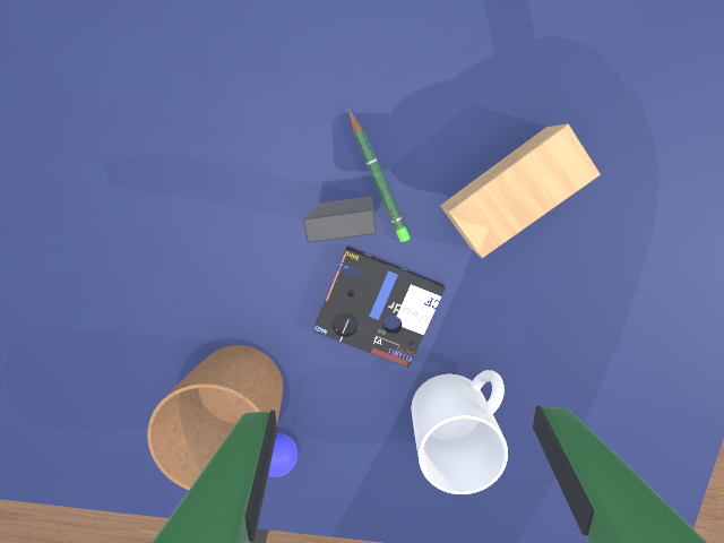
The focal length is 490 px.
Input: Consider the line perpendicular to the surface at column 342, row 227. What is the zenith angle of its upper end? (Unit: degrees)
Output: around 0°
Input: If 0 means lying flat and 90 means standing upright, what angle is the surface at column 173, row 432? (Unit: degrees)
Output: around 86°
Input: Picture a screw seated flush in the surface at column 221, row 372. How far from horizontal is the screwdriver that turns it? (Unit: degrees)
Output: around 4°
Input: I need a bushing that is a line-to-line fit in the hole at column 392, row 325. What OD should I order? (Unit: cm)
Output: around 2 cm
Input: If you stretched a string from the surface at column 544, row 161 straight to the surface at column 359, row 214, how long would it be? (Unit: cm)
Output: around 16 cm
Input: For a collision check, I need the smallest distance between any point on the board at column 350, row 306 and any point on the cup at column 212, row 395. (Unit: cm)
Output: around 5 cm
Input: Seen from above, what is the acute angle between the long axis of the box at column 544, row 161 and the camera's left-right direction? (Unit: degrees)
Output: around 37°
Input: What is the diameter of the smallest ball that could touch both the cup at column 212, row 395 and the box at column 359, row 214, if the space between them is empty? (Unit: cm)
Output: around 13 cm
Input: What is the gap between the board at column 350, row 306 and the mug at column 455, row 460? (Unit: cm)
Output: around 3 cm
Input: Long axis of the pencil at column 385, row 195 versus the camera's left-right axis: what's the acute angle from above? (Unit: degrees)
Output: around 66°
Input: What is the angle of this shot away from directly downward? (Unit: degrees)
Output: around 13°
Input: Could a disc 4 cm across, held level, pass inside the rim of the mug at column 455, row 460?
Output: yes
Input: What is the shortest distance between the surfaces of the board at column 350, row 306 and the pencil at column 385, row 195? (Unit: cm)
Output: around 2 cm
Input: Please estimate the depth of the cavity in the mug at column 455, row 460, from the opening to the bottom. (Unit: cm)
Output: around 8 cm
